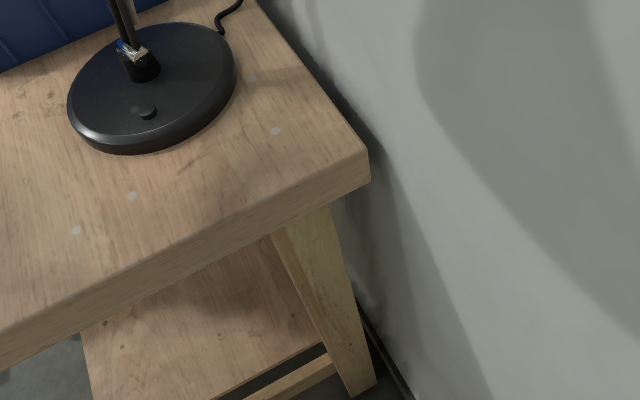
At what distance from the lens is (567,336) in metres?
0.273

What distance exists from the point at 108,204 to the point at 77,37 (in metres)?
0.249

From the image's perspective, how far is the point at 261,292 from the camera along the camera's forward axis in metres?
1.053

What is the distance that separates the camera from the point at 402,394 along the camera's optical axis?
3.702ft

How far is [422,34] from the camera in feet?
0.863

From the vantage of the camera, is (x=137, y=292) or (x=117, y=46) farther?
(x=117, y=46)

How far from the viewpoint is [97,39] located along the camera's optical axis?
55.7 centimetres

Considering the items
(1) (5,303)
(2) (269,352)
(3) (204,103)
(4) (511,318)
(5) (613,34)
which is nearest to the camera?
(5) (613,34)

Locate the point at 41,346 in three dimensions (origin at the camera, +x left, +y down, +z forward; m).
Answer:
(0.228, 0.120, 0.406)

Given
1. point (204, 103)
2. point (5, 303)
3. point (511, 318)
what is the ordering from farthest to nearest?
point (204, 103) → point (5, 303) → point (511, 318)

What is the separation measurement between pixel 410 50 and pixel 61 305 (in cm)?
31.5

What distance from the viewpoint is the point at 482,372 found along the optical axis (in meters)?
0.467

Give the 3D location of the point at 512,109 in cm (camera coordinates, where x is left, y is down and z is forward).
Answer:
(-8.5, -4.0, 21.9)

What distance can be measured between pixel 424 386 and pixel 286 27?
63.1cm

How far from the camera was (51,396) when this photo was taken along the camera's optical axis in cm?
126.0

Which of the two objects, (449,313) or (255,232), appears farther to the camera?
(449,313)

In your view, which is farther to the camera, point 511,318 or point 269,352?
point 269,352

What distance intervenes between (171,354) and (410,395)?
1.659 ft

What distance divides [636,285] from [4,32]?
59.7 centimetres

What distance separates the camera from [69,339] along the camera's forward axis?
1.340m

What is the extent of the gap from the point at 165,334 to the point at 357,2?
0.892 m

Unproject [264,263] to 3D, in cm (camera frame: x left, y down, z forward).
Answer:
(12.2, 14.0, 109.0)

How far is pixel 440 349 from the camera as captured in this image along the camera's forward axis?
590mm
